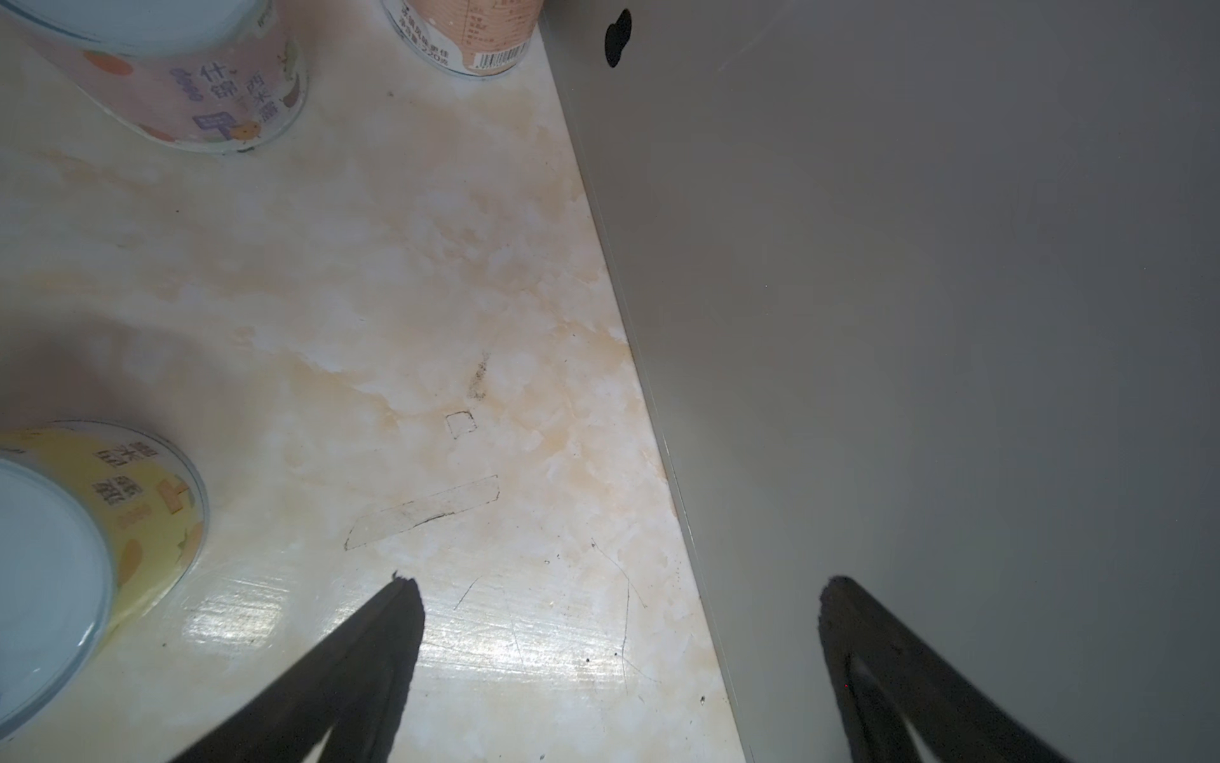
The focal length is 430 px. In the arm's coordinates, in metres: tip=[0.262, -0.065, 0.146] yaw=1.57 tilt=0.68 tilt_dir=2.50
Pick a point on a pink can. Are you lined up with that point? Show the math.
Pink can: at (192, 70)
Going straight down, the gripper lands at: (495, 487)
Offset right in the image ~ -0.103 m
Offset up in the image ~ 0.138 m
Image right, in the arm's axes = (cos(yaw), sin(yaw)) = (cos(1.57), sin(1.57)) = (0.001, 1.000)
Image up, in the arm's axes = (-sin(yaw), cos(yaw)) = (-1.000, 0.001)
Move = offset right * image right + offset up * image up = -0.103 * (0.001, 1.000) + 0.138 * (-1.000, 0.001) = (-0.138, -0.103) m
Target = tip + move = (0.262, -0.065) + (-0.138, -0.103) = (0.124, -0.168) m
Length of the move = sqrt((-0.138)**2 + (-0.103)**2) = 0.172 m
Lined up (within 0.02 m)? 0.172 >= 0.02, so no
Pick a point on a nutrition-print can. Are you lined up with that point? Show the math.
Nutrition-print can: at (472, 35)
Going straight down, the gripper lands at: (495, 487)
Offset right in the image ~ -0.018 m
Offset up in the image ~ 0.194 m
Image right, in the arm's axes = (cos(yaw), sin(yaw)) = (cos(1.57), sin(1.57)) = (0.001, 1.000)
Image up, in the arm's axes = (-sin(yaw), cos(yaw)) = (-1.000, 0.001)
Move = offset right * image right + offset up * image up = -0.018 * (0.001, 1.000) + 0.194 * (-1.000, 0.001) = (-0.194, -0.018) m
Target = tip + move = (0.262, -0.065) + (-0.194, -0.018) = (0.068, -0.083) m
Length of the move = sqrt((-0.194)**2 + (-0.018)**2) = 0.195 m
Lined up (within 0.02 m)? 0.195 >= 0.02, so no
